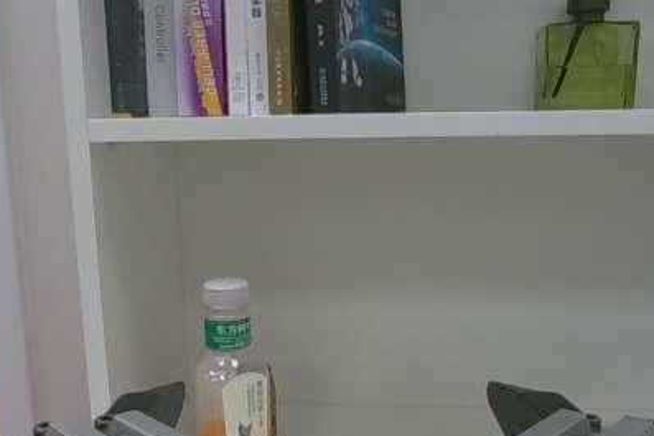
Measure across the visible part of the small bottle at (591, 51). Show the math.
True span ≈ 9.5 cm
Edges: (537, 51), (636, 51)
Span in pixels = 636 − 537 = 99 px
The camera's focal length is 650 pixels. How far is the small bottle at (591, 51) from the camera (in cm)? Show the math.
Depth = focal length × true span ÷ span in pixels = 650 × 9.5 ÷ 99 = 62.4 cm
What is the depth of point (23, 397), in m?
0.825
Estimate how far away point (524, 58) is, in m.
0.691
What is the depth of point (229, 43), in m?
0.547
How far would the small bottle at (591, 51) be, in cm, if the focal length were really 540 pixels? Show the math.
Depth = focal length × true span ÷ span in pixels = 540 × 9.5 ÷ 99 = 51.8 cm
